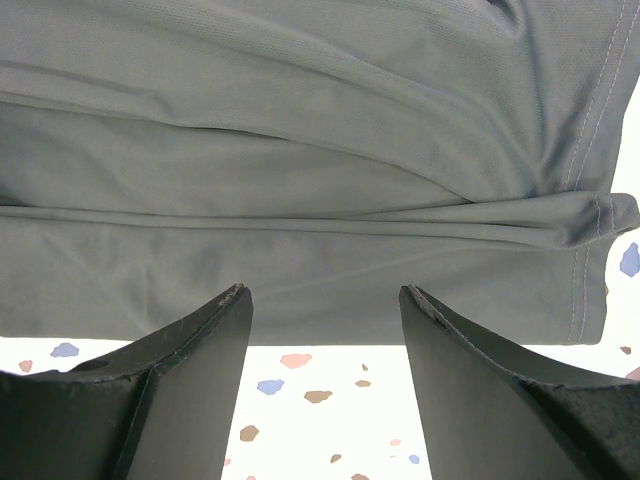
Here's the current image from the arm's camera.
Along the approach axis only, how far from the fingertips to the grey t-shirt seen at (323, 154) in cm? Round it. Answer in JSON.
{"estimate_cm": 10}

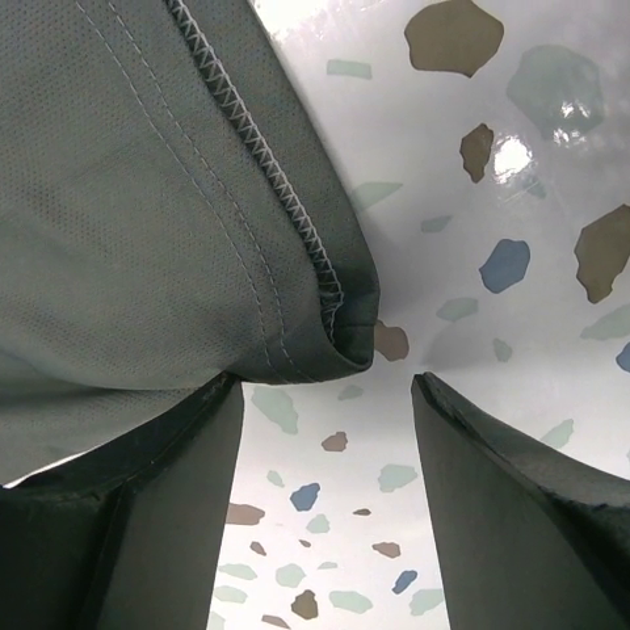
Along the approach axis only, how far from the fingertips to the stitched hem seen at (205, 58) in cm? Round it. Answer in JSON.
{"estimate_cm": 5}

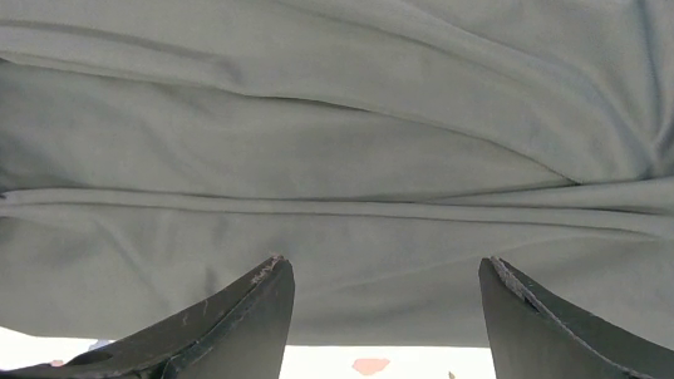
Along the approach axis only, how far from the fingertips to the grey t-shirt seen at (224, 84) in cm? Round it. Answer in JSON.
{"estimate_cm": 11}

